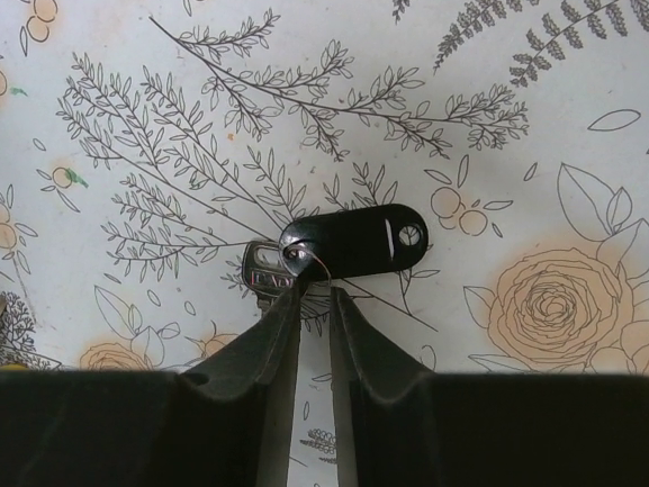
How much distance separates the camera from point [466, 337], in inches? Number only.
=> 5.8
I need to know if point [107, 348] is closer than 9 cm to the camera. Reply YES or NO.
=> NO
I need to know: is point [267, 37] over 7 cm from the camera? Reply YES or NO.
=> YES
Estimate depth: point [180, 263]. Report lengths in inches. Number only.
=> 6.4
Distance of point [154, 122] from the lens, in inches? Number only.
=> 5.9
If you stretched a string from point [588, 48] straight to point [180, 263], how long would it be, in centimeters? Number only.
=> 14.5
